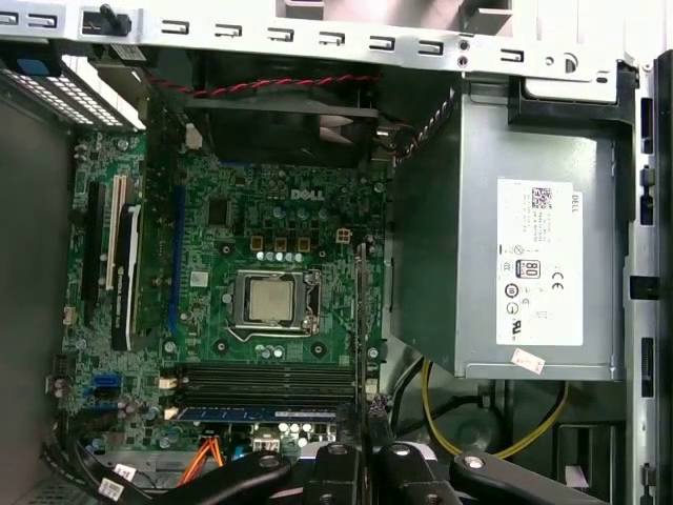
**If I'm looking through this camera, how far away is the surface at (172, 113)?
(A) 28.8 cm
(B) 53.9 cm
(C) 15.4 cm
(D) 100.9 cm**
(A)

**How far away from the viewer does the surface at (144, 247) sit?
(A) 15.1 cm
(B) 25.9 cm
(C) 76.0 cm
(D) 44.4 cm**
(B)

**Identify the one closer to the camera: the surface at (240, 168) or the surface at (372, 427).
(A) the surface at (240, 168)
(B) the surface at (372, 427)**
(B)

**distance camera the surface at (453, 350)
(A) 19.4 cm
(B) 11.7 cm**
(A)

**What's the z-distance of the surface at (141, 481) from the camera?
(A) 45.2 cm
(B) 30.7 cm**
(B)

